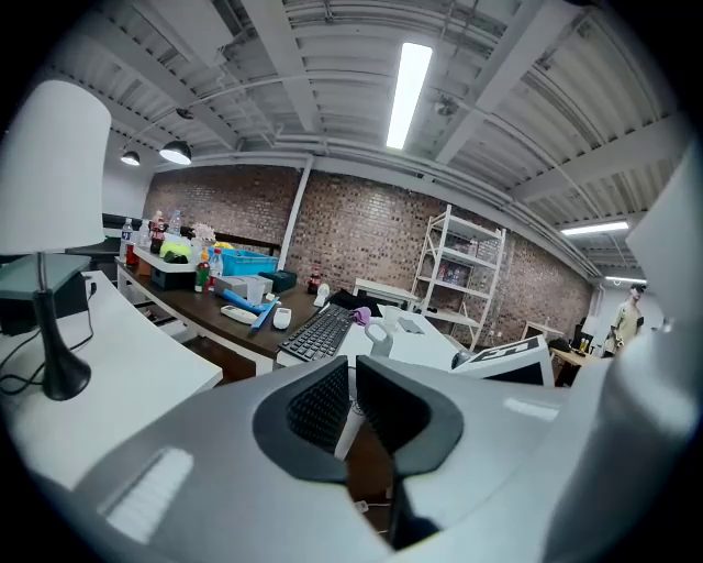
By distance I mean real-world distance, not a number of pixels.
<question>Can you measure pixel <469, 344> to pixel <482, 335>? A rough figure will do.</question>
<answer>33 cm</answer>
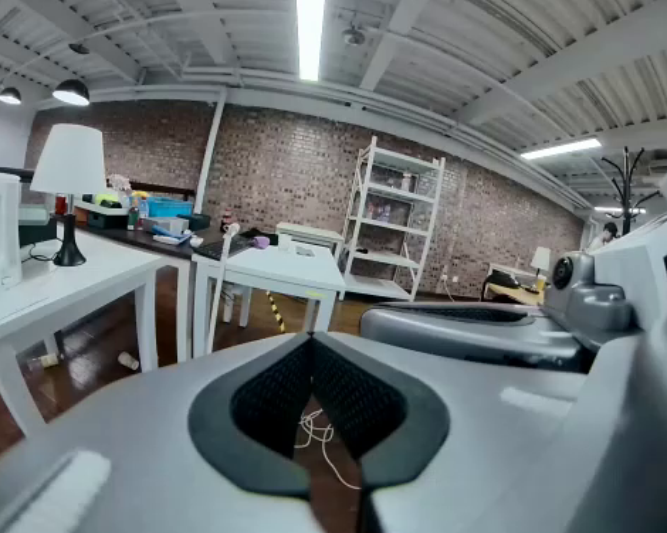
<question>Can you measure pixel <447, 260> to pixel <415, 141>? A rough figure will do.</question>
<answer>203 cm</answer>
